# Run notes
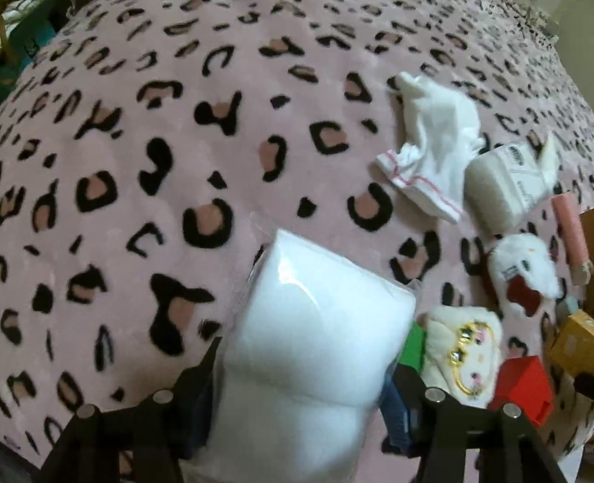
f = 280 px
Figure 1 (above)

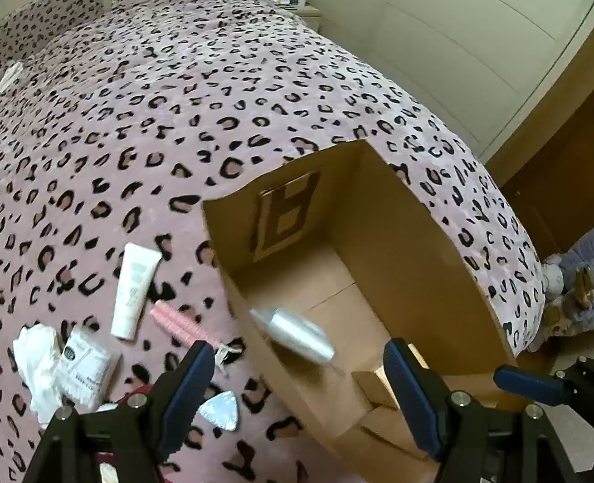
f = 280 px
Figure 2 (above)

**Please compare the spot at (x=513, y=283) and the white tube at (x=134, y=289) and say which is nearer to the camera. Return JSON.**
{"value": "white tube at (x=134, y=289)"}

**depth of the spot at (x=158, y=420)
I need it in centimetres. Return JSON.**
{"value_cm": 6.2}

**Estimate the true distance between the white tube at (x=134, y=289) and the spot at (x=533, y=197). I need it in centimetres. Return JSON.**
{"value_cm": 169.1}

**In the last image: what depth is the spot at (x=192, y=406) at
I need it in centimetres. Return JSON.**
{"value_cm": 8.2}

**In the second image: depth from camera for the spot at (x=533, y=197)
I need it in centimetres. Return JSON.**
{"value_cm": 109.0}

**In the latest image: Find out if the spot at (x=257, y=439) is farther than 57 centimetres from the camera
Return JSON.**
{"value": false}

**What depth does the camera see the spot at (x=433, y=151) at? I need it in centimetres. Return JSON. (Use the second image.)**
{"value_cm": 48.1}

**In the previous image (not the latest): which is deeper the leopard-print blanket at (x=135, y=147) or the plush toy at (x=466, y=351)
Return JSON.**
{"value": "leopard-print blanket"}

